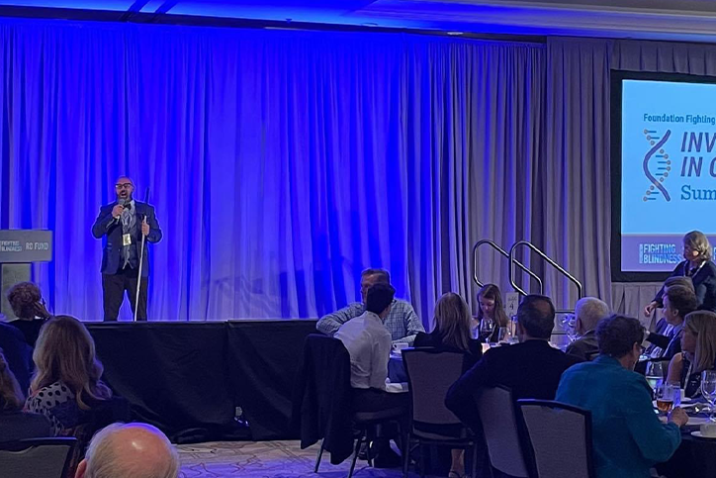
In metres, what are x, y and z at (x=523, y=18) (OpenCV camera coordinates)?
(1.55, -2.06, 10.47)

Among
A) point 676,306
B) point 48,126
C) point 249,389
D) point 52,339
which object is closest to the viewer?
point 52,339

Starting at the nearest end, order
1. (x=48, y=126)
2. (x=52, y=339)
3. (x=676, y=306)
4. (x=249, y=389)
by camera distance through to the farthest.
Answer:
(x=52, y=339) < (x=676, y=306) < (x=249, y=389) < (x=48, y=126)

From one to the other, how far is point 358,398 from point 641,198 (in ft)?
19.3

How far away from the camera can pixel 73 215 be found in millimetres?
10067

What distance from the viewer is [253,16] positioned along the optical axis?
10053 mm

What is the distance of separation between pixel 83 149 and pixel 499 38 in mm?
4189

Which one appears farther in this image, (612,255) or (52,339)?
(612,255)

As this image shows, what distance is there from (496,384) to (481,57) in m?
6.45

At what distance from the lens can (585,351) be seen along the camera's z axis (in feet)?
19.6

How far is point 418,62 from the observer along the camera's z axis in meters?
10.9

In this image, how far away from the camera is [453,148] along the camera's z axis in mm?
10907

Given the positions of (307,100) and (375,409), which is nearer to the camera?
(375,409)

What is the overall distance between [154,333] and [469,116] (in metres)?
4.35

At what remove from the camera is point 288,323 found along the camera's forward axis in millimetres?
8209

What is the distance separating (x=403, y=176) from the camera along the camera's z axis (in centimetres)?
1080

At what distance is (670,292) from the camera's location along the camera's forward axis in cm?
628

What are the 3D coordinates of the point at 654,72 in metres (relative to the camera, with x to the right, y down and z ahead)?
(3.02, -1.70, 11.41)

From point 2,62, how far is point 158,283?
237 cm

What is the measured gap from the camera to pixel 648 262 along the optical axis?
37.5ft

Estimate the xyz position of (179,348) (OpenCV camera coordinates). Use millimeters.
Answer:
(-1280, 788, 8065)

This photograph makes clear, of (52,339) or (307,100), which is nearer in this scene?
(52,339)

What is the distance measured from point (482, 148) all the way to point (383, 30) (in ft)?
4.93
